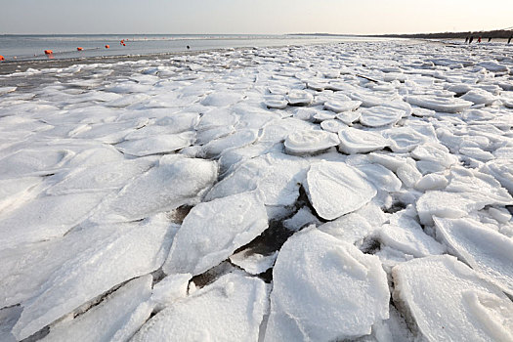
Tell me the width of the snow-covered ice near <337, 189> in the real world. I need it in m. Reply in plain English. The true width of the snow-covered ice near <337, 189> is 0.58 meters.
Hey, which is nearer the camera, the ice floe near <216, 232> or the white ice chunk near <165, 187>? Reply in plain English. Of the ice floe near <216, 232> and the white ice chunk near <165, 187>, the one in front from the camera's view is the ice floe.
